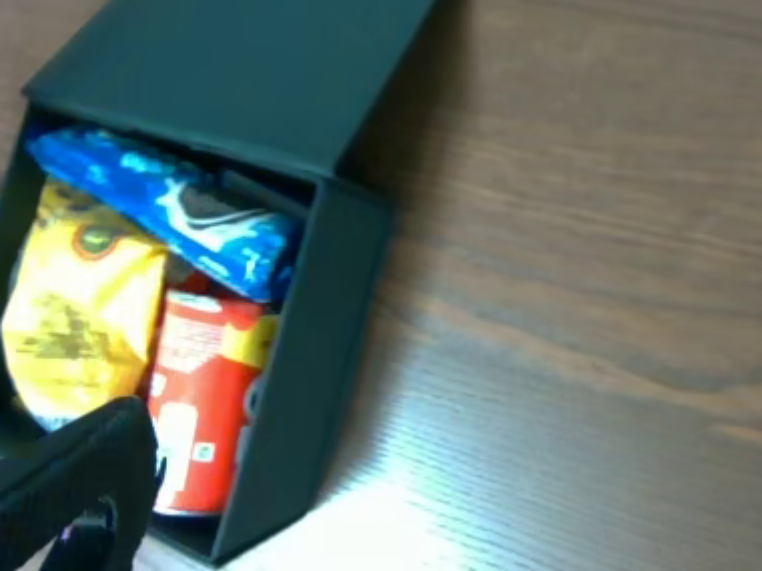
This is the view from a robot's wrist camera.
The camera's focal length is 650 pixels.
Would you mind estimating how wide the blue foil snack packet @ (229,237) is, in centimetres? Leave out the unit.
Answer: 3.9
